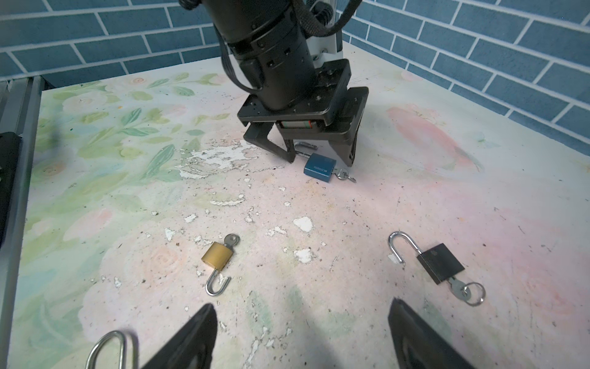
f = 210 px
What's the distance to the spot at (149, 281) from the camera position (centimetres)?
It's about 19.0 centimetres away.
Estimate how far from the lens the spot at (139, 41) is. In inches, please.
That's 18.2 inches.
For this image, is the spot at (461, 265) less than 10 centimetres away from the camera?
no
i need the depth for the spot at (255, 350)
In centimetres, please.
Looks like 16.2 centimetres.
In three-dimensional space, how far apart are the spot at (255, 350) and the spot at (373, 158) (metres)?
Close to 0.262 metres.
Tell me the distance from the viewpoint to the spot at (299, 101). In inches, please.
Roughly 7.0 inches from the viewpoint.
